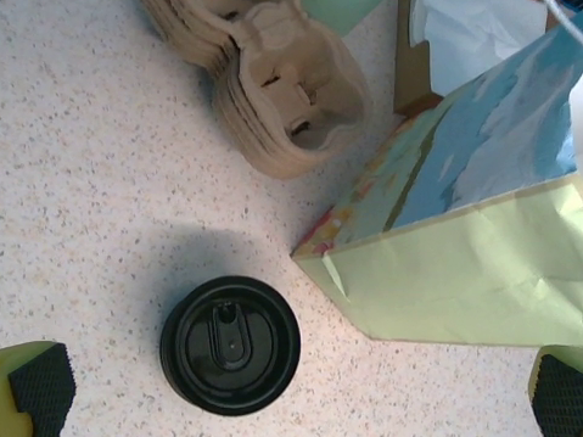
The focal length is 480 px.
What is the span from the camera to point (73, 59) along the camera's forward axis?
370mm

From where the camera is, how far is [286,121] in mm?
384

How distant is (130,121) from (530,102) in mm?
292

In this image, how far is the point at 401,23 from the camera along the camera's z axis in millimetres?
523

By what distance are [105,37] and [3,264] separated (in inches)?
7.75

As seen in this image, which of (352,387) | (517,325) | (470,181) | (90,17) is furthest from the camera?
(352,387)

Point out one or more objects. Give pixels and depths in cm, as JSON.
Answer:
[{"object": "black lid", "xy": [230, 345], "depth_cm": 33.3}]

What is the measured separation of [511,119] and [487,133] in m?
0.019

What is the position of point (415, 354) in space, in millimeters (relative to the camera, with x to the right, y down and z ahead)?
(120, 131, 464)

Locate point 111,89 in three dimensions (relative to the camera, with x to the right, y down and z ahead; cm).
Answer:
(-14.7, -10.5, 37.9)

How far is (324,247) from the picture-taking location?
0.379m

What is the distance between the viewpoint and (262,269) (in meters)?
0.410

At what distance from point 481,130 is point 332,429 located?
279mm

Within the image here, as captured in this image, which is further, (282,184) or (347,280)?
(282,184)

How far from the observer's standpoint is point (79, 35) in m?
0.375

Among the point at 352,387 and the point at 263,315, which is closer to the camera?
the point at 263,315

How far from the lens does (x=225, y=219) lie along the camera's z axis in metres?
0.403

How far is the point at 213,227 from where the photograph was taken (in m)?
0.398
